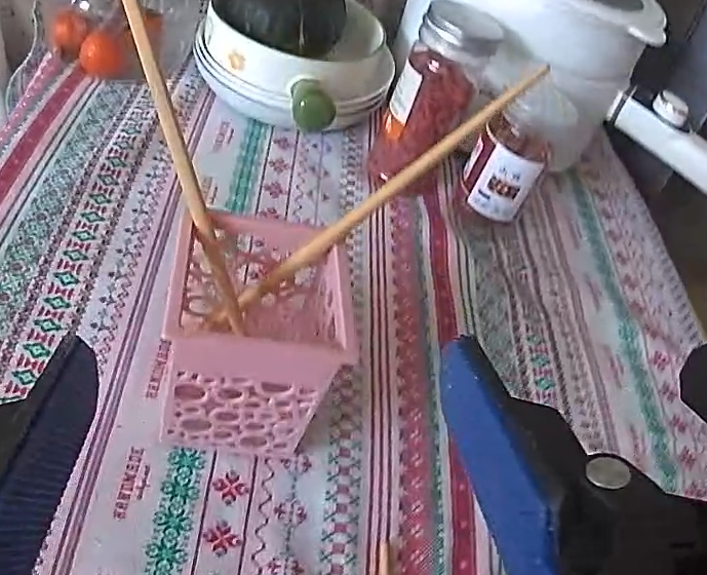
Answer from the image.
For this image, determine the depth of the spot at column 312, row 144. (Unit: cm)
~52.2 cm.
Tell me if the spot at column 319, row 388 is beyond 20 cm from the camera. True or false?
True.
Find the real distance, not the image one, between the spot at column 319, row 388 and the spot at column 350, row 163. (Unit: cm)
~28.0 cm.
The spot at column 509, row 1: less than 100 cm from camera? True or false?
True.
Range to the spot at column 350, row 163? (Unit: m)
~0.520 m.
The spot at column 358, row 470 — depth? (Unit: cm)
~34.3 cm.
